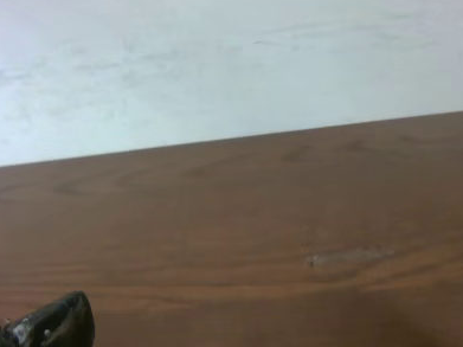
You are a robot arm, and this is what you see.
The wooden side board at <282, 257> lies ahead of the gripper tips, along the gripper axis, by 22.8cm.
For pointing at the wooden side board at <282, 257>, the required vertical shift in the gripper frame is down.
